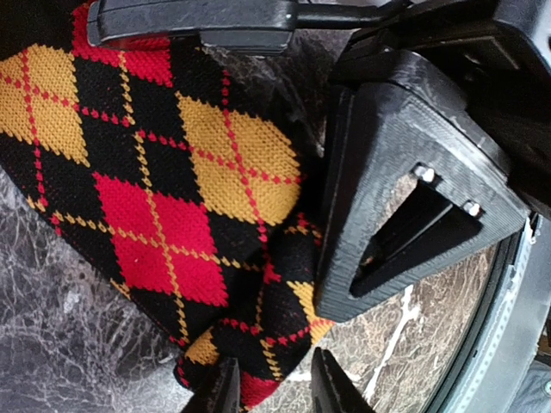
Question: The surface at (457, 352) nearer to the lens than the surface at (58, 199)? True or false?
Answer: false

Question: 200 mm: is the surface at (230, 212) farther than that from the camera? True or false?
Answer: false

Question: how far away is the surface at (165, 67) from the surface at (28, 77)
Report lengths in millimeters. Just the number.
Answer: 46

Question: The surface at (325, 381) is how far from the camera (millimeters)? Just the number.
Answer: 70

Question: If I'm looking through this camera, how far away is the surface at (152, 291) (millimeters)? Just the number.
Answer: 89

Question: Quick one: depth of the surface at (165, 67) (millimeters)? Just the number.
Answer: 85

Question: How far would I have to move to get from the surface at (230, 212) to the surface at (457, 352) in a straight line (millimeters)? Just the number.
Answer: 235

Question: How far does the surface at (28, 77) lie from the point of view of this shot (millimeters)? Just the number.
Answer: 65

